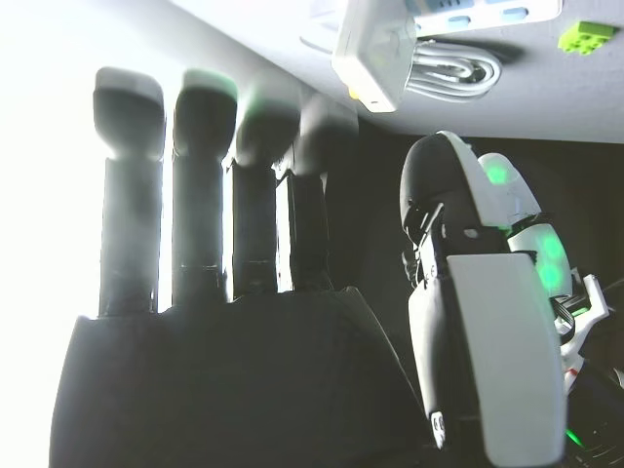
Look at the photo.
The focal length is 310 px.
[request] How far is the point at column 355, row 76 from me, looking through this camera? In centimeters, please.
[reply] I'd estimate 22.7 cm.
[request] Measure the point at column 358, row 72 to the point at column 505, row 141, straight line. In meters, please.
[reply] They're about 0.587 m apart.
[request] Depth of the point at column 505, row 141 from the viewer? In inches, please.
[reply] Estimated at 25.9 in.
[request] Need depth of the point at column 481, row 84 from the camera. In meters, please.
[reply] I'd say 0.360 m.
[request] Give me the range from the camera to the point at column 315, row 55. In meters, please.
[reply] Estimated at 0.469 m.
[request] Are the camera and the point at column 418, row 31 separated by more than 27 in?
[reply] nope
